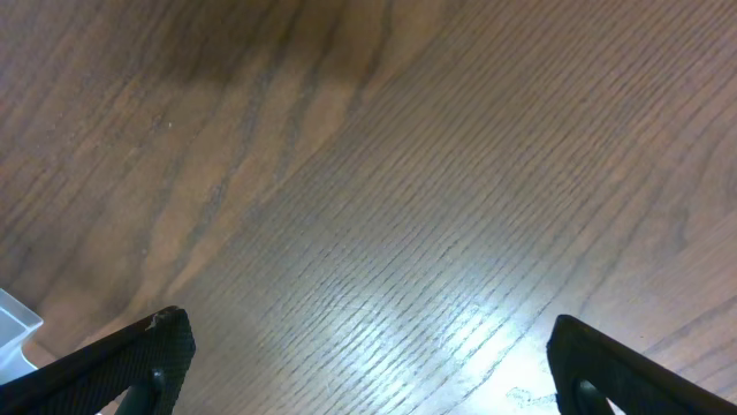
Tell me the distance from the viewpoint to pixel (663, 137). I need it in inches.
Estimated at 7.5 in.
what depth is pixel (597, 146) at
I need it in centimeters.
Somewhere near 19.2 cm.
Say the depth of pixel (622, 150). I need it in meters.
The depth is 0.193 m.
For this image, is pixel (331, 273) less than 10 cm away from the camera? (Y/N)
N
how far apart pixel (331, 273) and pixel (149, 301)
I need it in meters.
It comes to 0.103 m.
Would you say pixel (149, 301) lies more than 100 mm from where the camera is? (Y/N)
Y
